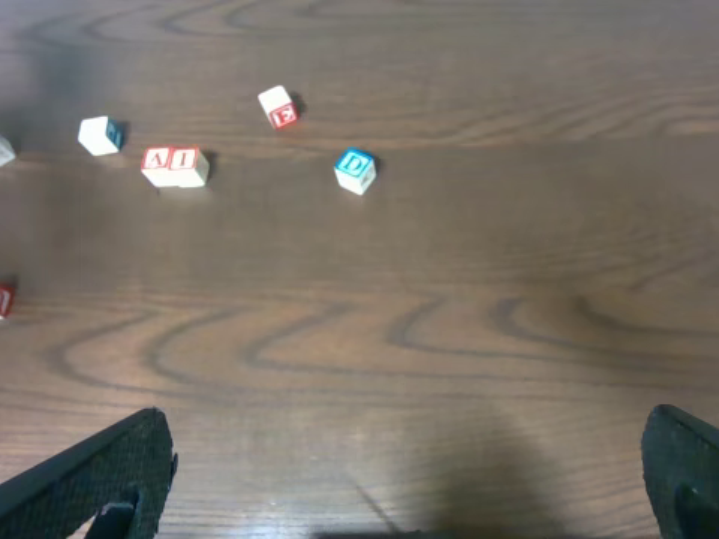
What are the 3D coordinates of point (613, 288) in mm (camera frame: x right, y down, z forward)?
(234, 17, 429)

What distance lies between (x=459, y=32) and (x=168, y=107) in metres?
0.37

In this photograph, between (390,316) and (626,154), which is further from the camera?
(626,154)

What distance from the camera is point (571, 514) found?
14.27 inches

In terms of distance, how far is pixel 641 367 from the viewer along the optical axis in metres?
0.40

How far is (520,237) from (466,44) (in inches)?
10.75

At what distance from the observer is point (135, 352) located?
48.0 cm

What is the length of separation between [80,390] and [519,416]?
0.40m

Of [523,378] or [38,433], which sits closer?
[523,378]

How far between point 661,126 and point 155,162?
21.43 inches

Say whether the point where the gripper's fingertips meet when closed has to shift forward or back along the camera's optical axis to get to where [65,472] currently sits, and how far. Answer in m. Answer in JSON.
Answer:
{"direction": "back", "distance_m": 0.020}

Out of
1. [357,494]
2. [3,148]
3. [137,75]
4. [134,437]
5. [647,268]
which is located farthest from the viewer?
[137,75]

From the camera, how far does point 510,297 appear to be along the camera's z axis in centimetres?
44.1

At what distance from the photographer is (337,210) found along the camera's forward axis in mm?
511

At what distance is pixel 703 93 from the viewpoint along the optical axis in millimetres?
502

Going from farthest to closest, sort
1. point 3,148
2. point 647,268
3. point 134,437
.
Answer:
1. point 3,148
2. point 647,268
3. point 134,437

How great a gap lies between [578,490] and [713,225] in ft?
0.93

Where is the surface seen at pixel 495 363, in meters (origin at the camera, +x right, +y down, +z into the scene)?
(0.120, 0.082, 0.419)

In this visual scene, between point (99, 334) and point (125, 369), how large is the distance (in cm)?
4.8

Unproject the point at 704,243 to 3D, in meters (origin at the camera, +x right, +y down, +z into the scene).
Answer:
(0.328, -0.025, 0.432)

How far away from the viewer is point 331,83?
0.59 metres

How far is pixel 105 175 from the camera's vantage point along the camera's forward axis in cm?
57.8

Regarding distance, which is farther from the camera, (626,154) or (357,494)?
(626,154)

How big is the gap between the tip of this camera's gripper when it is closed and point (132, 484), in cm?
4.8

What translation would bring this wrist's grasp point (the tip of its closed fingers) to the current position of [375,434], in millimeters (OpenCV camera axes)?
(6, 106, 317)

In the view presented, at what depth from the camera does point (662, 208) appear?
0.45 metres

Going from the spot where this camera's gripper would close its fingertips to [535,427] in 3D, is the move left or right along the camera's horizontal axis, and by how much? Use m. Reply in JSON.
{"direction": "right", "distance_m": 0.139}
